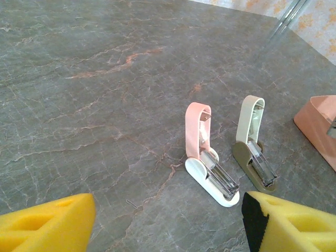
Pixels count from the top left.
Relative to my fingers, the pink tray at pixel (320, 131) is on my right.
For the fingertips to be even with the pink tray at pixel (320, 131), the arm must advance 21.1cm.
